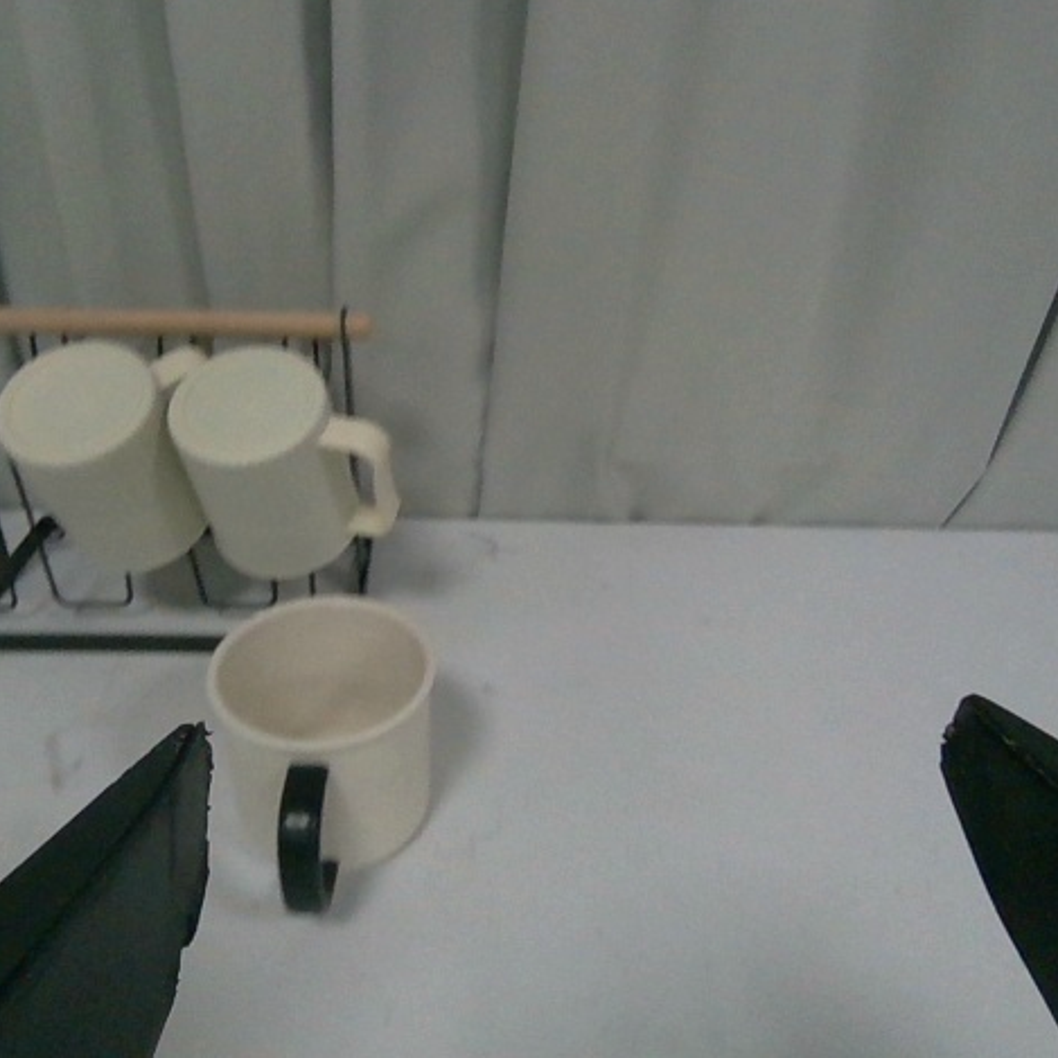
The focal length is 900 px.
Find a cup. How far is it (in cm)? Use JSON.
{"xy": [319, 686], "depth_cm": 44.2}
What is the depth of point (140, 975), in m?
0.082
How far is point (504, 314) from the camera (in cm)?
52.2
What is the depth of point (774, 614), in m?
0.554
